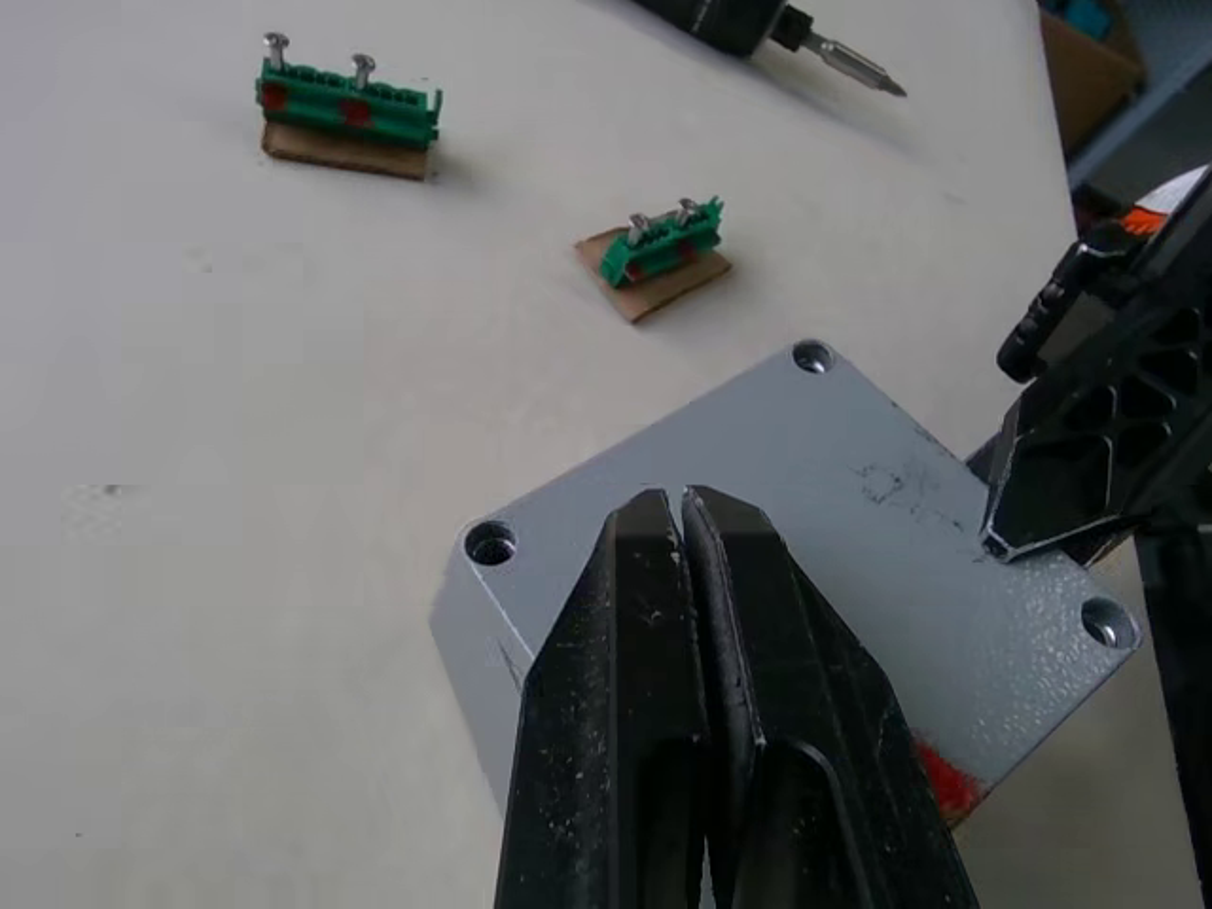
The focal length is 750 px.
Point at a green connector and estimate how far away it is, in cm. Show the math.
Pixel: (658, 245)
Edge pixels: (655, 220), (672, 268)
Apparent size = sqrt((672 - 655)**2 + (268 - 220)**2) = 51 px
Real size ~ 1.5 cm
Depth = focal length * real size / apparent size = 750 * 1.5 / 51 = 22.1 cm
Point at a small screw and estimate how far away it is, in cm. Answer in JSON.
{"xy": [275, 38], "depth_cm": 19.0}
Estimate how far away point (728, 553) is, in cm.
7.6
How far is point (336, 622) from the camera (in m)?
0.152
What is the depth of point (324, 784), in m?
0.137
